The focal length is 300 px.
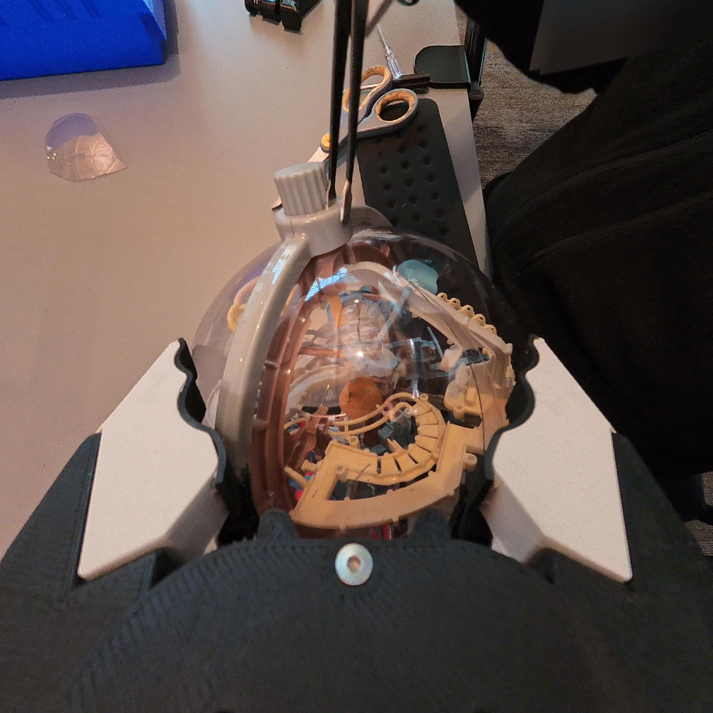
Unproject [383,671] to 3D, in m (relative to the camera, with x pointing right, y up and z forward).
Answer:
(0.004, -0.041, 0.039)

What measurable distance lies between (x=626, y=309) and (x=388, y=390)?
0.651 ft

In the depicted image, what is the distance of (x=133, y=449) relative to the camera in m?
0.073

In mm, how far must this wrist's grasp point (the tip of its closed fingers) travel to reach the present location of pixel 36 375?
342

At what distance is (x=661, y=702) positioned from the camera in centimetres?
3.9

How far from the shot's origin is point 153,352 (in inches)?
11.79

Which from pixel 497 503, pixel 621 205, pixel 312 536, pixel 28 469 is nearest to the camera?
pixel 497 503

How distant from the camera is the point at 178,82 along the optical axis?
0.364 meters

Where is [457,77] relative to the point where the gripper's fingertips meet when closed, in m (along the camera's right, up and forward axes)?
(0.126, 0.333, 0.221)

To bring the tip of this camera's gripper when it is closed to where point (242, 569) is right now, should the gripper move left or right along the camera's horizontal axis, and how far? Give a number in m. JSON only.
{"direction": "left", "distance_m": 0.019}

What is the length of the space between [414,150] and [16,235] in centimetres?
43.8

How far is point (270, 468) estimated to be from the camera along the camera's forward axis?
11.1 cm

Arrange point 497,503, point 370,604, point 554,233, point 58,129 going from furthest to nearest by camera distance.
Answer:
point 58,129, point 554,233, point 497,503, point 370,604

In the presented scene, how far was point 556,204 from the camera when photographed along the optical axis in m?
0.248

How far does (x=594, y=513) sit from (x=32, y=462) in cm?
41.3

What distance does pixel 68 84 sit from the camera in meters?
0.357

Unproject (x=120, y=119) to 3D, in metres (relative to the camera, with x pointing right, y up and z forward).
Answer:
(-0.277, 0.277, 0.351)

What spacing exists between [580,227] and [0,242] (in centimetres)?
55.5

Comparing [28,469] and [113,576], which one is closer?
[113,576]

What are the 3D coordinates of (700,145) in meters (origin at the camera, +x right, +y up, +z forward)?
(0.204, 0.125, 0.177)

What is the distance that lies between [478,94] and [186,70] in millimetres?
381

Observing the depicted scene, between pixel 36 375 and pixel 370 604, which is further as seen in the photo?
pixel 36 375

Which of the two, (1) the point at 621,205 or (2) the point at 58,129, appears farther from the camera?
(2) the point at 58,129

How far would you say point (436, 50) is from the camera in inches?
15.02

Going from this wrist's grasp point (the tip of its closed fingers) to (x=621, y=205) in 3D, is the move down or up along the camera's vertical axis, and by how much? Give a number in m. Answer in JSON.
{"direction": "up", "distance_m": 0.090}

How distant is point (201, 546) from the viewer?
2.54 inches
